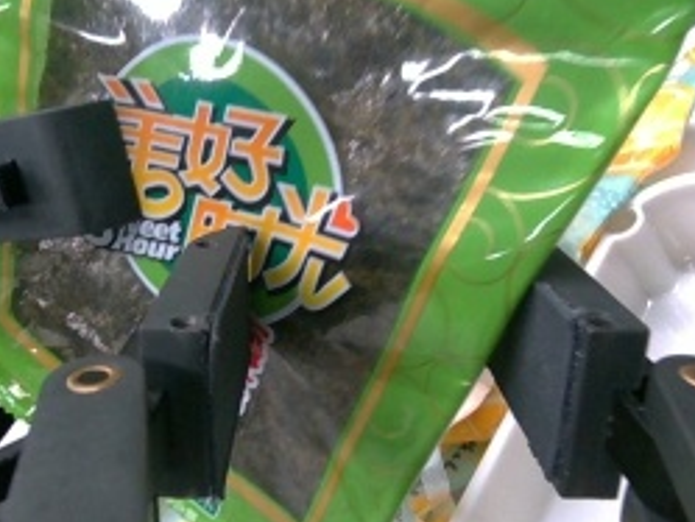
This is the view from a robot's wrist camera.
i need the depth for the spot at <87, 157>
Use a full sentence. From the lens, the spot at <87, 157> is about 0.115 m away.
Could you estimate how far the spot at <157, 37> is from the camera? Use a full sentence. The camera sees the spot at <157, 37> at a depth of 0.116 m.
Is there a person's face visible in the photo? No, there isn't.
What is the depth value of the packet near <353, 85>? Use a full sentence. The camera's distance to the packet near <353, 85> comes out to 0.105 m.
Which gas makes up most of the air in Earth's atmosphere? Nitrogen
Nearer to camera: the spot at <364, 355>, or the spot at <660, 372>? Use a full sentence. Weighing the spot at <364, 355> against the spot at <660, 372> for camera distance, the nearer is the spot at <660, 372>.
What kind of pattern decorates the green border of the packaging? The green border has thin, gold-coloured curling swirls on it.
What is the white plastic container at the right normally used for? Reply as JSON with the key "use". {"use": "holding or storing items"}
